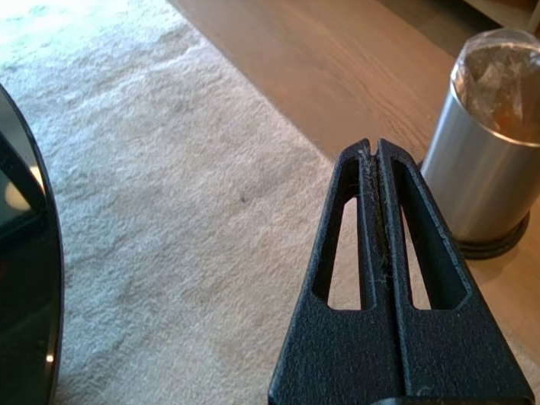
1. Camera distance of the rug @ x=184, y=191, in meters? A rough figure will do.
about 0.95m
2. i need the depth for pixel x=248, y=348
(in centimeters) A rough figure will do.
about 78cm
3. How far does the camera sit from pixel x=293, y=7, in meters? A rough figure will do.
about 1.22m
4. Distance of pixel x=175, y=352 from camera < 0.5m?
no
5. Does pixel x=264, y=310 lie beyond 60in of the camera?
no
